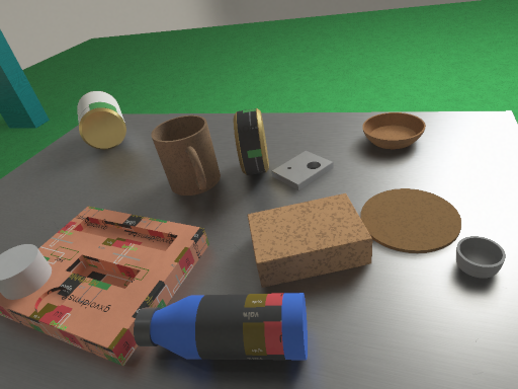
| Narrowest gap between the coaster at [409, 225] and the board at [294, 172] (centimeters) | 8 |
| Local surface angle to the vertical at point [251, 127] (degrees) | 54 |
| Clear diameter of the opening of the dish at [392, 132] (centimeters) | 8 |
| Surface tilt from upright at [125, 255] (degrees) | 90 |
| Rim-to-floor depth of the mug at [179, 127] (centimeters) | 7 |
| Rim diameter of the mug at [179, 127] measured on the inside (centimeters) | 7 |
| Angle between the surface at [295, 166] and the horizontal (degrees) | 1 |
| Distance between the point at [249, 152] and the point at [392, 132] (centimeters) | 22 |
